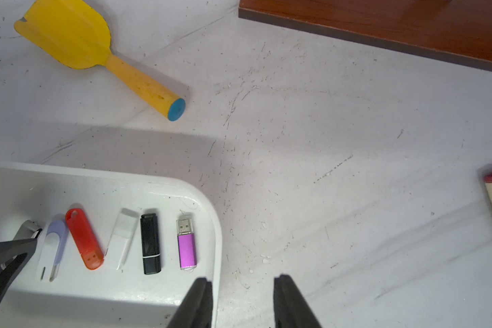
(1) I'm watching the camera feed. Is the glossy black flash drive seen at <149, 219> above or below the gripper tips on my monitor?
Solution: Above
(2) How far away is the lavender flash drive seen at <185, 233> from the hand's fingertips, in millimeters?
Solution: 165mm
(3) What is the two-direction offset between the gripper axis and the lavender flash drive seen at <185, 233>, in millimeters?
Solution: Left 62mm; down 88mm
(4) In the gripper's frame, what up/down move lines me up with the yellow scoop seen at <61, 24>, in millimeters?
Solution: Up 101mm
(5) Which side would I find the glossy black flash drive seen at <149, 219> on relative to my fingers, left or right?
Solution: Left
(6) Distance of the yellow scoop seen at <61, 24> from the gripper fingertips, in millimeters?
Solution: 326mm
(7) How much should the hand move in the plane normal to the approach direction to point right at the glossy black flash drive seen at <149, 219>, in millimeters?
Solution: Left 99mm; down 72mm
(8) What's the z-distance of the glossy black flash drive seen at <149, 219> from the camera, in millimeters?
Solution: 241mm
